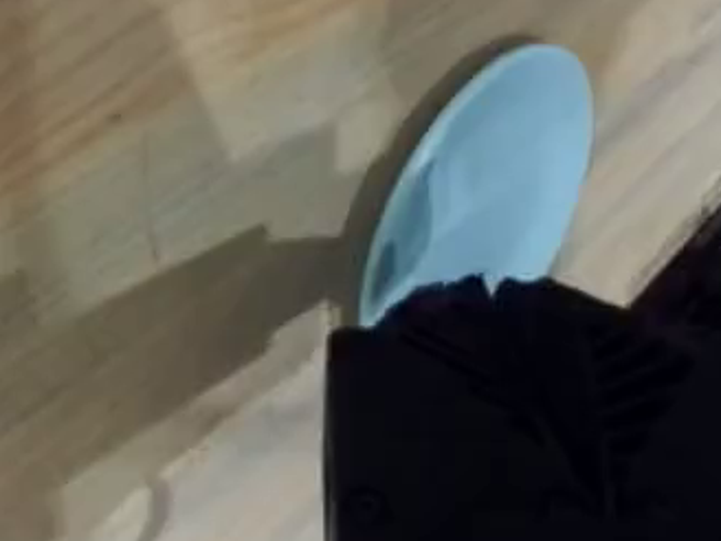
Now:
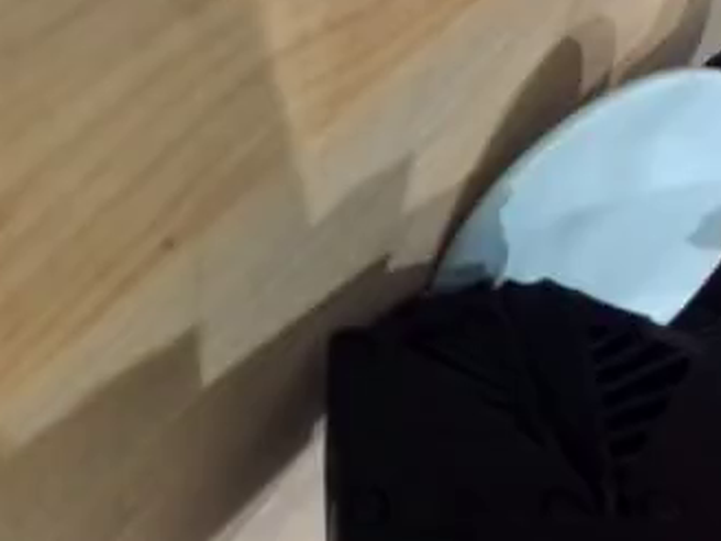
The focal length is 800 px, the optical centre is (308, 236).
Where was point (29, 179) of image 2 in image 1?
out of view
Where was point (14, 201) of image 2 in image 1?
out of view
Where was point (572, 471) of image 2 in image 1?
on the gripper
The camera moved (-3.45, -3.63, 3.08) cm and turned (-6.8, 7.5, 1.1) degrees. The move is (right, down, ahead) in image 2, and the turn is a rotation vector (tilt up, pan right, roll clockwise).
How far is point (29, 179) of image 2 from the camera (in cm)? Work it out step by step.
Match in image 1: out of view, so can't triangulate
Depth ~ 7.5 cm
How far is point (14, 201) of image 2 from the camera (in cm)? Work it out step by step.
Match in image 1: out of view, so can't triangulate
Depth ~ 7.5 cm
